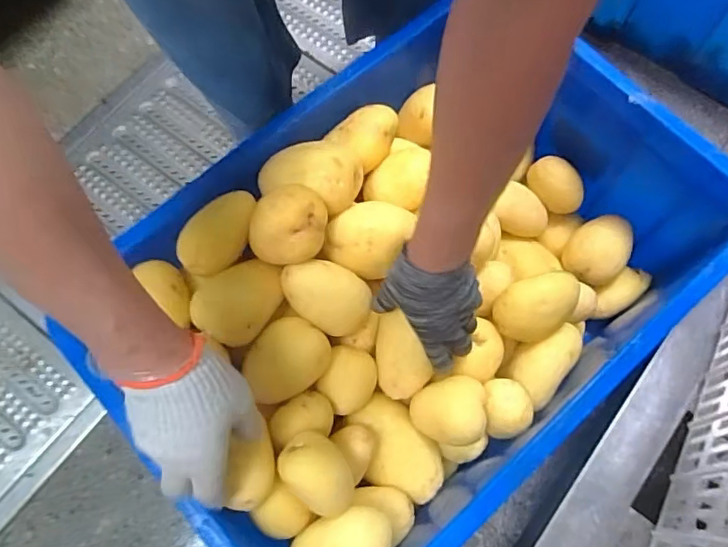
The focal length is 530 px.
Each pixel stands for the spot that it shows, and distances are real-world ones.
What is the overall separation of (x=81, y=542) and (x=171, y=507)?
0.12 m

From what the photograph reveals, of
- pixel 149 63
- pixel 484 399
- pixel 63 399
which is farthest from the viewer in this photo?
pixel 149 63

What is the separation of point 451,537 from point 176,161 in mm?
687

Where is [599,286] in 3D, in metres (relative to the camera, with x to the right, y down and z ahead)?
(0.287, 0.017, 0.634)

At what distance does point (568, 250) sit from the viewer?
677mm

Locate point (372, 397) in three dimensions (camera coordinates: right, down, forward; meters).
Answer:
(0.009, 0.135, 0.556)

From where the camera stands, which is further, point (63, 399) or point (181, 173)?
point (181, 173)

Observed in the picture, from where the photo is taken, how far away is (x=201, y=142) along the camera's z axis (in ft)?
2.78

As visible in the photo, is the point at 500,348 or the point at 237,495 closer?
the point at 237,495

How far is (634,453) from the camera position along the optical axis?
0.46 meters

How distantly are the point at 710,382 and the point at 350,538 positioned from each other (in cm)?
35.6

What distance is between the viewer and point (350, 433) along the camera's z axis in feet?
1.65

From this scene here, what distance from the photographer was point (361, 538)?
1.443ft

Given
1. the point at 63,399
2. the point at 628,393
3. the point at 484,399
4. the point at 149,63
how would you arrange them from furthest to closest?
the point at 149,63
the point at 63,399
the point at 484,399
the point at 628,393

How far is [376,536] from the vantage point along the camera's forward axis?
0.45 meters

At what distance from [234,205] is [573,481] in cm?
41.5

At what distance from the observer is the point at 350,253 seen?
521mm

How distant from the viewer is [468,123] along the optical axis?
320mm

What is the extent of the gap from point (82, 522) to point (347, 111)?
600 millimetres

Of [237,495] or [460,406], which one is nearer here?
[237,495]

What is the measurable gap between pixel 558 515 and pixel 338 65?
30.10 inches

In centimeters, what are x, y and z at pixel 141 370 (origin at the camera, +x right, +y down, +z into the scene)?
(-13.7, 6.1, 32.2)

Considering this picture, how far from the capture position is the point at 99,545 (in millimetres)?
632
